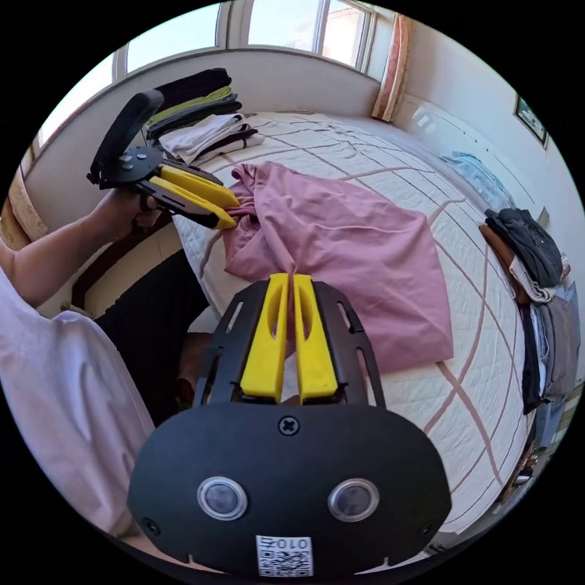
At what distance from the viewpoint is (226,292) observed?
0.754ft

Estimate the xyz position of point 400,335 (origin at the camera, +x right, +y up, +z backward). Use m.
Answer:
(0.112, -0.038, -0.156)

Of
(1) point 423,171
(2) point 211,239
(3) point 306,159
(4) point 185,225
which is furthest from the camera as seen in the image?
(1) point 423,171

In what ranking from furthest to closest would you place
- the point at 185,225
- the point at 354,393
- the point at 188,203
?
the point at 185,225, the point at 188,203, the point at 354,393

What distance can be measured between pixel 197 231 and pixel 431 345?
382 millimetres

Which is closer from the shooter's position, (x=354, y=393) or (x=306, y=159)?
(x=354, y=393)

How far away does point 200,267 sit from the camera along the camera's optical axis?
0.874 feet

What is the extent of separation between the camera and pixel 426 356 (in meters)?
0.16

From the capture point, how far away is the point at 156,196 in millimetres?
134

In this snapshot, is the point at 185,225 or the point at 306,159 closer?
the point at 185,225

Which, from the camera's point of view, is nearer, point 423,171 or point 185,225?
point 185,225

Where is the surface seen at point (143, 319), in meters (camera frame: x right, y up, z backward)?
(-0.299, -0.040, -0.263)

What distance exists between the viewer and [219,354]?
0.07m

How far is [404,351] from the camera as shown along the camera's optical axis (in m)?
0.16

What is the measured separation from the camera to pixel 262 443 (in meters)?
0.04

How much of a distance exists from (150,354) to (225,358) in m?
0.31

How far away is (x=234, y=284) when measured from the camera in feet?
0.71

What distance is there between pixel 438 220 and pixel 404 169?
0.928ft

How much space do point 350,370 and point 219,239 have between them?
23.8cm

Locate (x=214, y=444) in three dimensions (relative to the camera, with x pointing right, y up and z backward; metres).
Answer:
(-0.024, -0.045, -0.038)

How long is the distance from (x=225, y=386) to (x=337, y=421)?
0.143 feet

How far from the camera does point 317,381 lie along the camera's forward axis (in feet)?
0.21

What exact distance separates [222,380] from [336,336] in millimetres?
55
